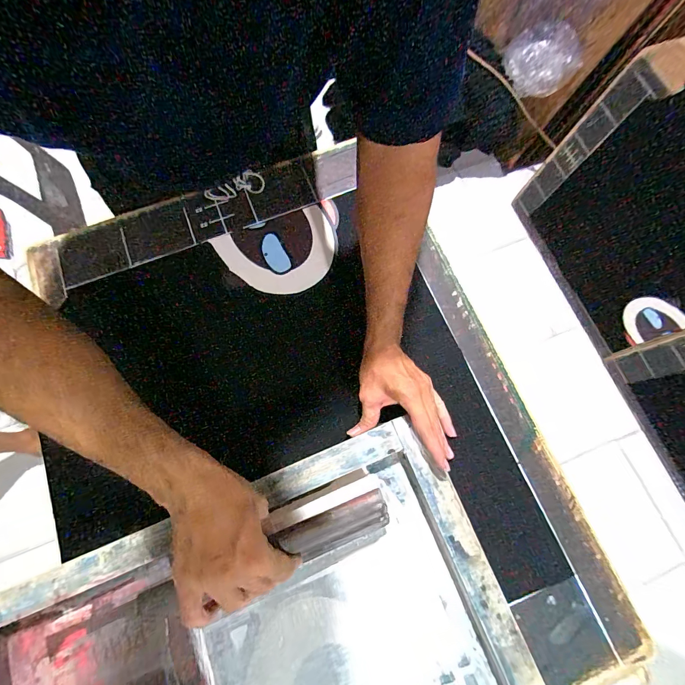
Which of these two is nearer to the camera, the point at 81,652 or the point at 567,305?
the point at 81,652

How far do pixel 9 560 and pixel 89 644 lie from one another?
1056 millimetres

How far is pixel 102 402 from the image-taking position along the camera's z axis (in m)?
0.287

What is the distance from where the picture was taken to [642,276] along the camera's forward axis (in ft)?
3.822

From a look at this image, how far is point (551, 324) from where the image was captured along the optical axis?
1.392 m

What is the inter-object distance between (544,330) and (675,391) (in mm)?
433

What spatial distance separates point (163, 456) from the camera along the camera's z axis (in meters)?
0.294

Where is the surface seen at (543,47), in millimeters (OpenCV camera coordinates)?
(658, -966, 1153)

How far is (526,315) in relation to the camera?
148.0 cm

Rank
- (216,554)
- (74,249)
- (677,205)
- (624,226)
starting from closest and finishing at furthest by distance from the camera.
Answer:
(216,554) → (74,249) → (677,205) → (624,226)

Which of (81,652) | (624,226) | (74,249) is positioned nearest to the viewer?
(81,652)

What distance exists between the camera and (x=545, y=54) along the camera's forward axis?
1.152 metres

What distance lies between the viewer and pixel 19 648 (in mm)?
397

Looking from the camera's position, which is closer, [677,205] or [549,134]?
[677,205]

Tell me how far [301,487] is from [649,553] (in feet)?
4.637

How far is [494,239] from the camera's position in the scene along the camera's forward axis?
1614mm

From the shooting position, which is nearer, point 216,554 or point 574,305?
point 216,554

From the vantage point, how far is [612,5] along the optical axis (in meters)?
1.057

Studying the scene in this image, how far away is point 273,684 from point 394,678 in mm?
135

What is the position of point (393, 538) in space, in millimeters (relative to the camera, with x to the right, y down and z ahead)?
(62, 238, 430)

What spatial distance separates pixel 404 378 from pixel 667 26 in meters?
1.548

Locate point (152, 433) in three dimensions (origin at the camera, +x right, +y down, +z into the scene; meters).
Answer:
(-0.162, 0.077, 0.298)

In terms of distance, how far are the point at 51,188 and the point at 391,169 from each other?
4.980ft
